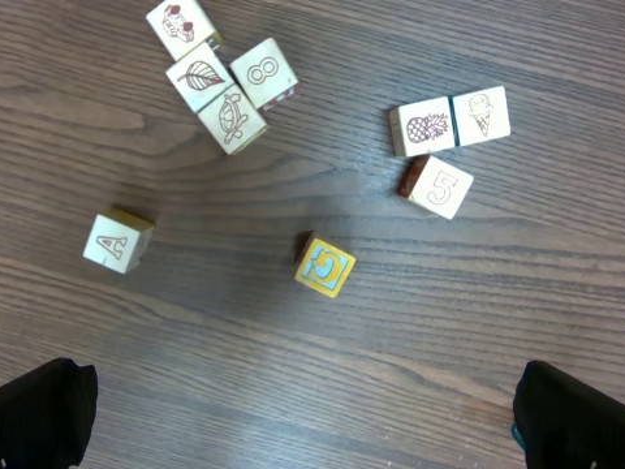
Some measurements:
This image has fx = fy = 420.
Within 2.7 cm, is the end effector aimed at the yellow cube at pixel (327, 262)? Nope
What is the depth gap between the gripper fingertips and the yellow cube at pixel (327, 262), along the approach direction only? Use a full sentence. Moving straight along its axis, the tool tip reaches the level of the yellow cube at pixel (327, 262) after 16.0 cm.
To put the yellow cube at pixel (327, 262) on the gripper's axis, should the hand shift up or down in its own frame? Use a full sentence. In the gripper's own frame, the vertical direction toward the yellow cube at pixel (327, 262) is down.
